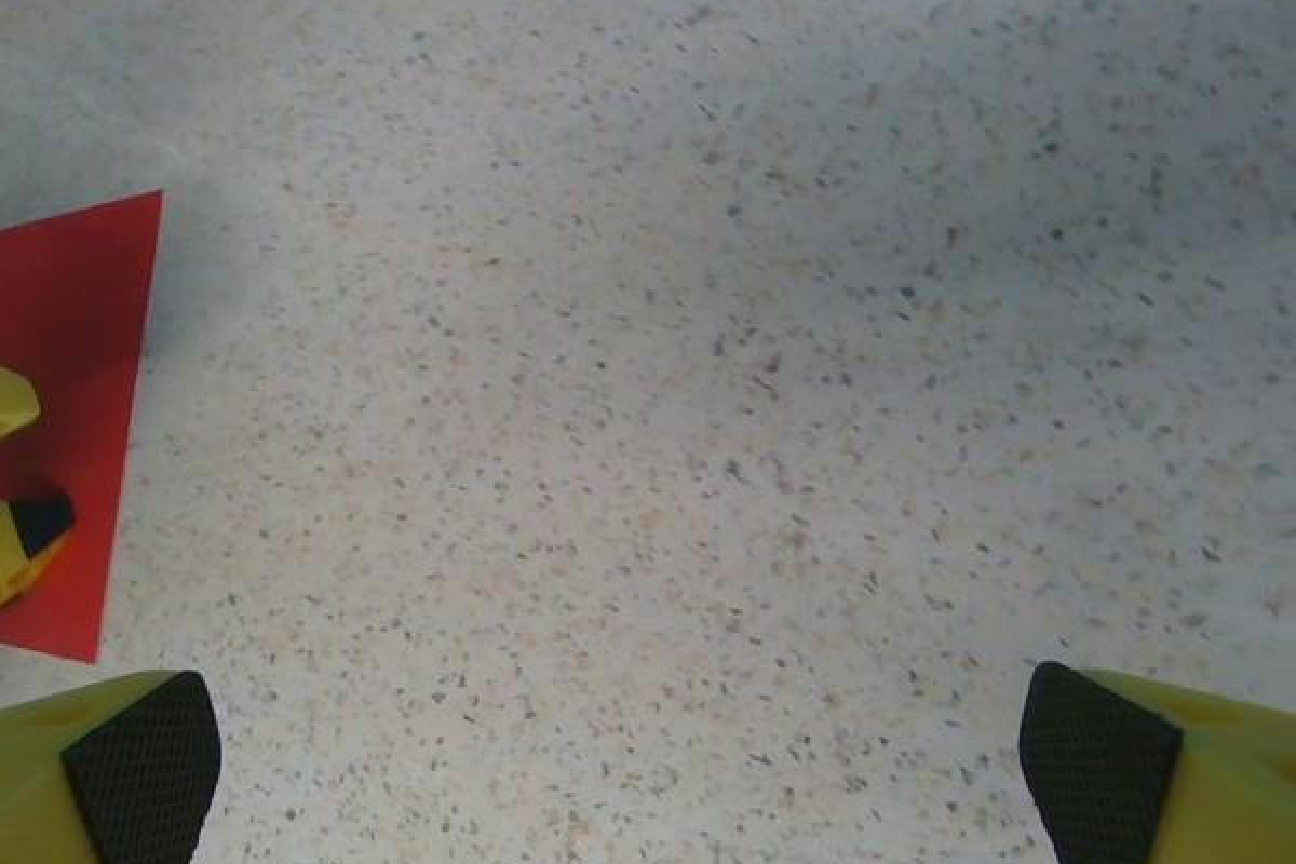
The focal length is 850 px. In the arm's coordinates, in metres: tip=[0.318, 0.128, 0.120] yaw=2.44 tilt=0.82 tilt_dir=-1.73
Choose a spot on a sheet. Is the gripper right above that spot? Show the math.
Sheet: at (55, 370)
Where the gripper would land: (862, 648)
Offset right in the picture ≈ -0.348 m
Offset up in the picture ≈ 0.111 m
Picture right, in the arm's axes = (cos(yaw), sin(yaw)) = (cos(2.44), sin(2.44)) = (-0.764, 0.645)
Picture up, in the arm's axes = (-sin(yaw), cos(yaw)) = (-0.645, -0.764)
Move = offset right × picture right + offset up × picture up = -0.348 × (-0.764, 0.645) + 0.111 × (-0.645, -0.764) = (0.194, -0.309) m
New position = tip + move = (0.318, 0.128) + (0.194, -0.309) = (0.512, -0.181) m
Length of the move = √(0.194² + (-0.309)²) = 0.365 m
Lined up (within 0.02 m)? 0.365 ≥ 0.02, so no
